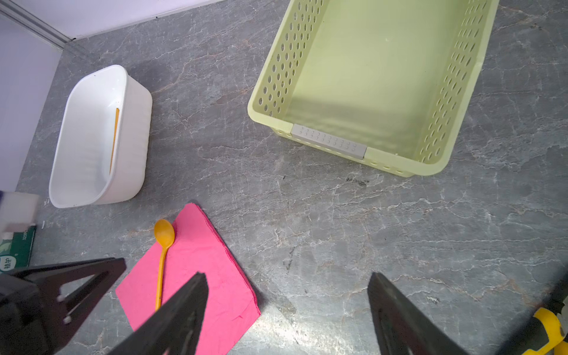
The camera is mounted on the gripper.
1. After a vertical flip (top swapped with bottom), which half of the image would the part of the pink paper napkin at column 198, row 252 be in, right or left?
Left
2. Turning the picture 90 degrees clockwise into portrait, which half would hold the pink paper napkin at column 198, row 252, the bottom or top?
Top
